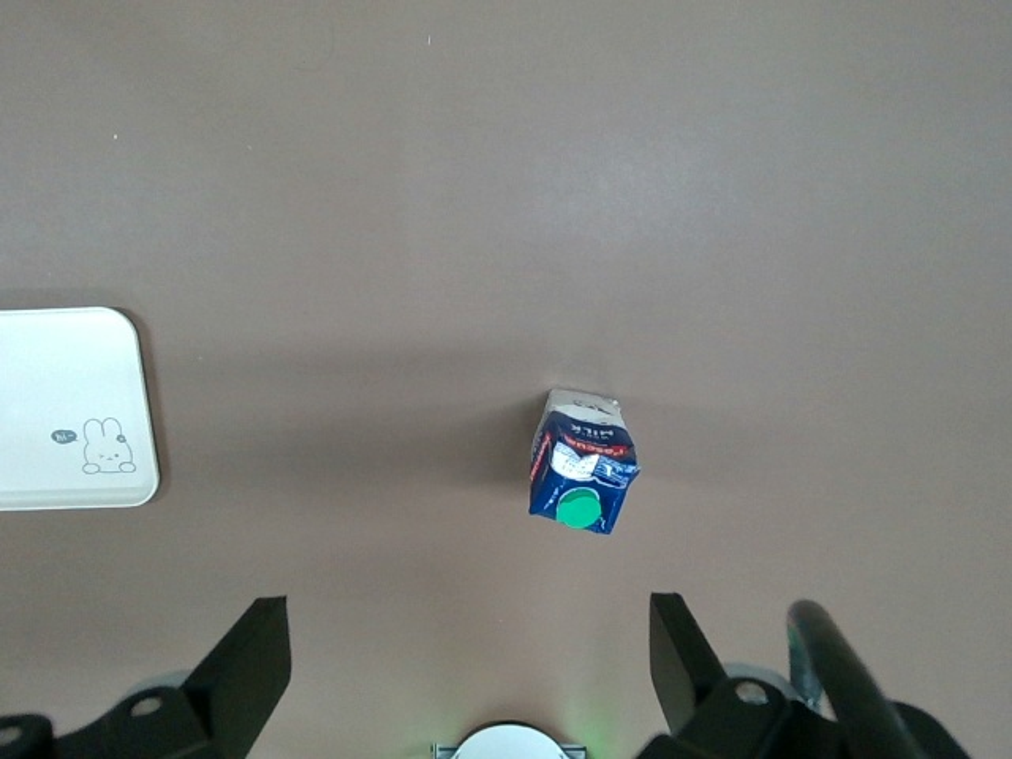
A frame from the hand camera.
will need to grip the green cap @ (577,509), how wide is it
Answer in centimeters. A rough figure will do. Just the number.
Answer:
3
